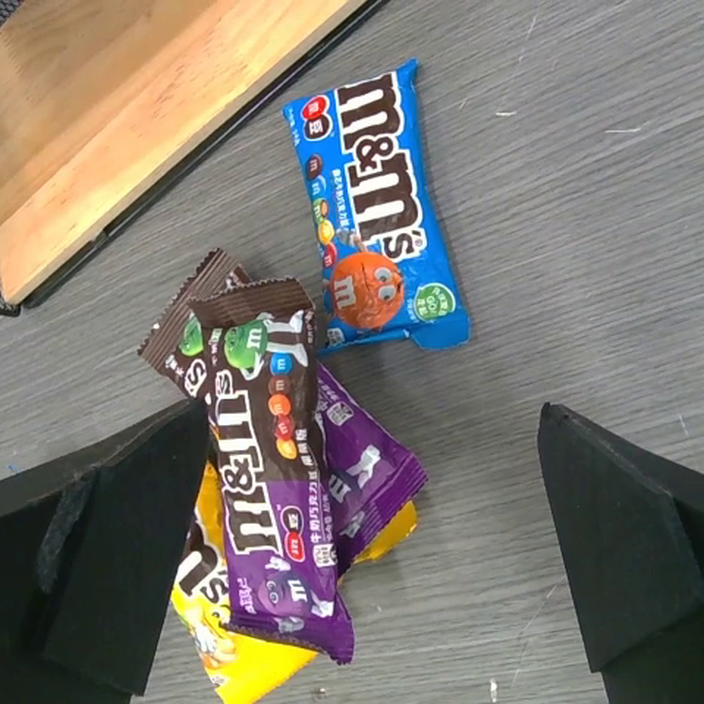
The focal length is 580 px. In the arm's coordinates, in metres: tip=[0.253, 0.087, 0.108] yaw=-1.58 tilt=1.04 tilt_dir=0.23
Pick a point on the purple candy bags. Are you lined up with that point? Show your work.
Purple candy bags: pixel (280, 497)
Where the gripper would land if it went straight down: (460, 421)
Offset right in the image ≈ -0.053 m
Offset up in the image ≈ -0.027 m
Image right, in the arm's axes = (cos(yaw), sin(yaw)) = (cos(-1.58), sin(-1.58)) = (-0.009, -1.000)
Image up, in the arm's axes = (-sin(yaw), cos(yaw)) = (1.000, -0.009)
Move = offset right × image right + offset up × image up = -0.053 × (-0.009, -1.000) + (-0.027) × (1.000, -0.009) = (-0.027, 0.053) m
New position = tip + move = (0.253, 0.087) + (-0.027, 0.053) = (0.226, 0.140) m
Distance to move = √((-0.027)² + 0.053²) = 0.059 m
Lined up (within 0.02 m)? 0.059 ≥ 0.02, so no
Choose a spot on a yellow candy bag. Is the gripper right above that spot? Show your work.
Yellow candy bag: pixel (253, 666)
Where the gripper would land if it went straight down: (460, 421)
Offset right in the image ≈ -0.084 m
Offset up in the image ≈ -0.102 m
Image right, in the arm's axes = (cos(yaw), sin(yaw)) = (cos(-1.58), sin(-1.58)) = (-0.009, -1.000)
Image up, in the arm's axes = (-sin(yaw), cos(yaw)) = (1.000, -0.009)
Move = offset right × image right + offset up × image up = -0.084 × (-0.009, -1.000) + (-0.102) × (1.000, -0.009) = (-0.101, 0.085) m
New position = tip + move = (0.253, 0.087) + (-0.101, 0.085) = (0.152, 0.172) m
Distance to move = √((-0.101)² + 0.085²) = 0.132 m
Lined up (within 0.02 m)? 0.132 ≥ 0.02, so no
